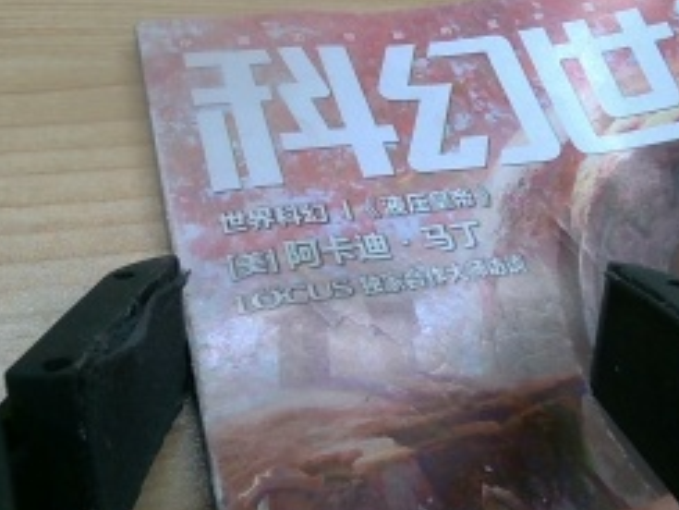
- camera-nearest of the surface at <209, 333> and the surface at <561, 23>: the surface at <209, 333>
- camera-to-surface at <406, 428> distance: 9.1 centimetres
- the surface at <539, 87> ↔ the surface at <406, 428> distance: 9.1 centimetres
